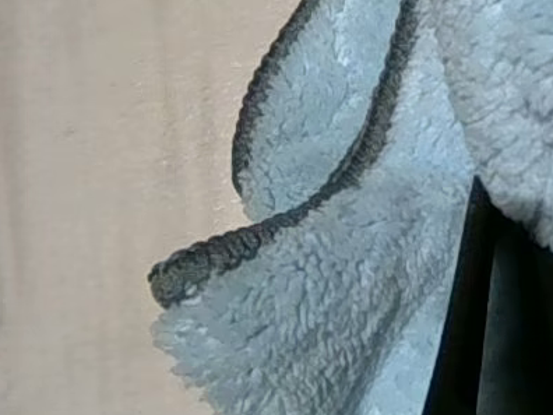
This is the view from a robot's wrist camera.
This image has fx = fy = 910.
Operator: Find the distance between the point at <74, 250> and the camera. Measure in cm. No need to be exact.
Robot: around 22cm
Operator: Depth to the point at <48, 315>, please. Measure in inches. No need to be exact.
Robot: around 9in
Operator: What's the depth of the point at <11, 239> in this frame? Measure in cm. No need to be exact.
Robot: around 22cm
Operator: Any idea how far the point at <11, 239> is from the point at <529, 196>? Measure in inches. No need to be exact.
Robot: around 6in
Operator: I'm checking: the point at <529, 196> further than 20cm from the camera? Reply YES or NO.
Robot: NO
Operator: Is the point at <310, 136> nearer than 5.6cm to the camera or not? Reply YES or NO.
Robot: NO
